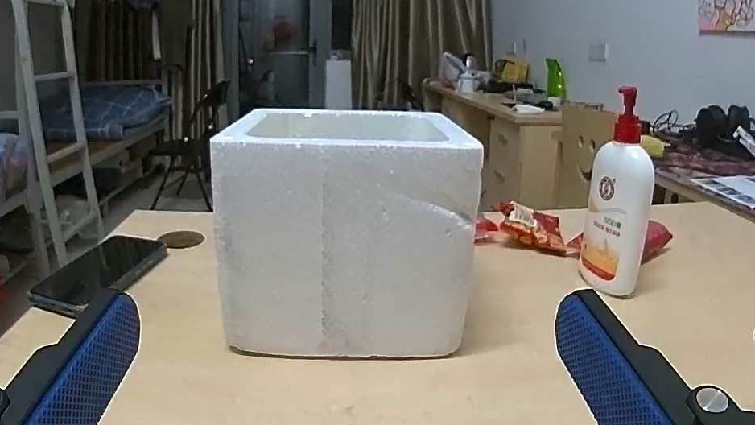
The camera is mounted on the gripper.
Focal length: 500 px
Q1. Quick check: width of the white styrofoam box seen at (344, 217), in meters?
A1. About 0.168 meters, judging by the image.

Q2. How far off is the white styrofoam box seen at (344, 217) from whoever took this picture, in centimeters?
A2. The depth is 31.1 centimeters.

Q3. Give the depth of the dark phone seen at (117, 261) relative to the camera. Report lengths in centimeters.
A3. Looks like 45.3 centimeters.

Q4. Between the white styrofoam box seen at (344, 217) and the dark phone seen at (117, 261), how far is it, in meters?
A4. I get 0.279 meters.

